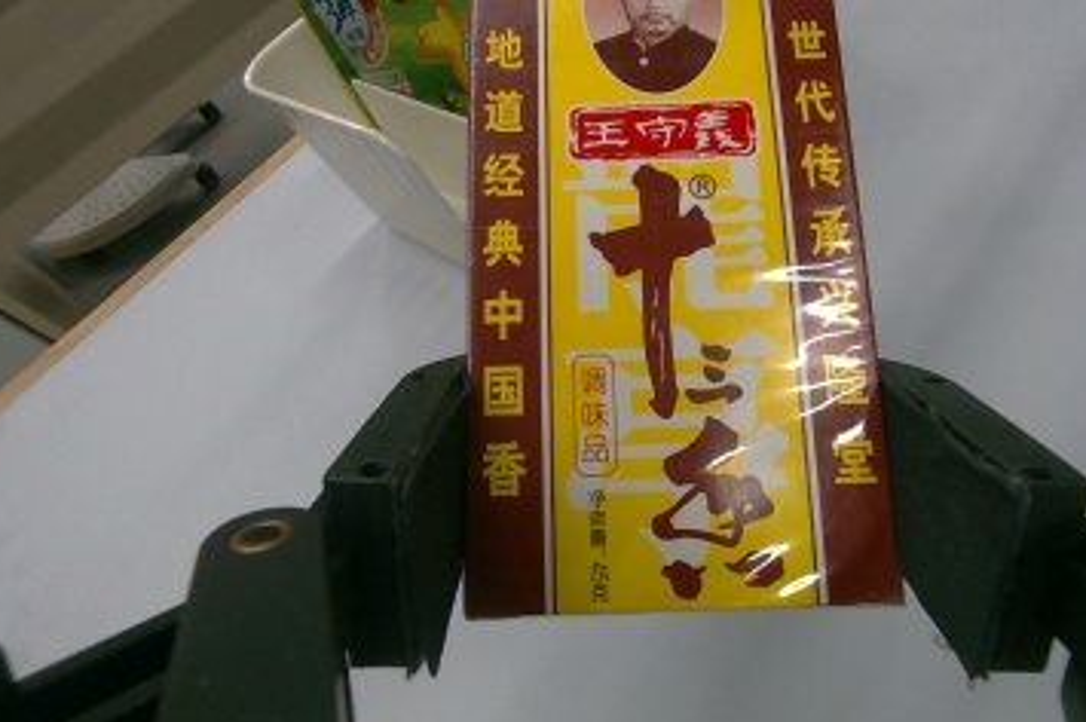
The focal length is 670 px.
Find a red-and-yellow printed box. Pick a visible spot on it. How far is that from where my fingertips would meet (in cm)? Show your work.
Where the fingertips would meet: pixel (657, 411), depth ≈ 11.4 cm
Red-and-yellow printed box: pixel (677, 487), depth ≈ 8.1 cm
Forward = object depth − fingertip depth = 8.1 − 11.4 = -3.3 cm
Right of the fingertips ≈ 0.0 cm
Down from the fingertips ≈ 0.7 cm
Straight-line distance = √(forward² + right² + down²) = √((-3.3)² + 0.0² + 0.7²) = 3.4 cm
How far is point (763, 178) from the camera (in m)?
0.088
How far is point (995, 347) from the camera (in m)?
0.208
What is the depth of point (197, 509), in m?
0.275
